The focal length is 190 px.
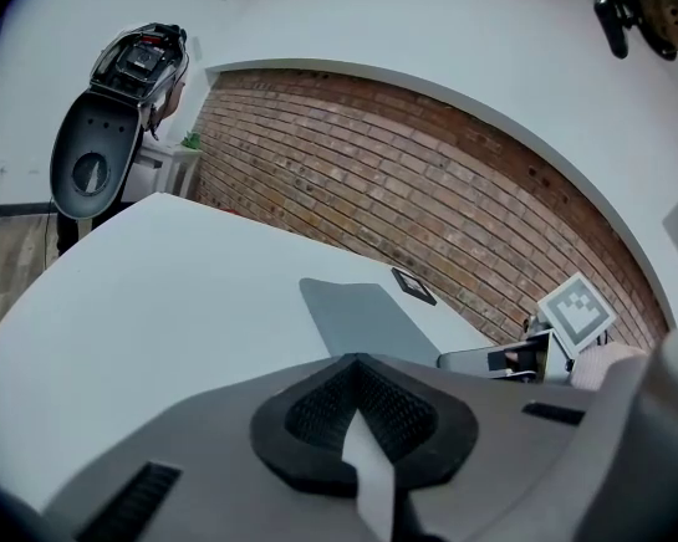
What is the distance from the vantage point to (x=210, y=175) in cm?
109.8

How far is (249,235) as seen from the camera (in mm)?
336

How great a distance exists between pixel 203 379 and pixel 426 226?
0.750m

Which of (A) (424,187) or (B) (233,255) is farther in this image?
(A) (424,187)

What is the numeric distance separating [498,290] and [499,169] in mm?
476

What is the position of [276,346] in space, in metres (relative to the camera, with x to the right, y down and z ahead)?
(-0.058, 0.070, 0.167)

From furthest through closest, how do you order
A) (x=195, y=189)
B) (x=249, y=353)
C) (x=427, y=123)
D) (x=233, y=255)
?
1. (x=195, y=189)
2. (x=427, y=123)
3. (x=233, y=255)
4. (x=249, y=353)

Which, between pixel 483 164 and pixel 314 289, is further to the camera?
pixel 483 164

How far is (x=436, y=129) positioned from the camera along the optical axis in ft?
1.895

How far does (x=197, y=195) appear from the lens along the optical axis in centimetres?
118.6

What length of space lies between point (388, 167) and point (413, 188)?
136 millimetres

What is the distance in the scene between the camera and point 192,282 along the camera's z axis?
173mm

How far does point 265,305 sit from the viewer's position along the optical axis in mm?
207

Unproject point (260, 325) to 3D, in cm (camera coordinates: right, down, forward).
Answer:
(-7.8, 5.4, 17.9)

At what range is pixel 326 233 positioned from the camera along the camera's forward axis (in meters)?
0.830

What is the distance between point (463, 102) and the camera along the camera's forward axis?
1.450ft

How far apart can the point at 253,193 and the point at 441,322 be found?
107.1 centimetres

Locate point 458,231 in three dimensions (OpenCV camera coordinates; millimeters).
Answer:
(454, -145, 626)

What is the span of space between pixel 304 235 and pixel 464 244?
0.695 meters

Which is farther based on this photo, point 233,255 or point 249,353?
point 233,255

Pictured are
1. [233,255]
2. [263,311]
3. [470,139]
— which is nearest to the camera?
[263,311]

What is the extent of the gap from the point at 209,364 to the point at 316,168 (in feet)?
2.856

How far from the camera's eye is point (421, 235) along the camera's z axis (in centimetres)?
68.3
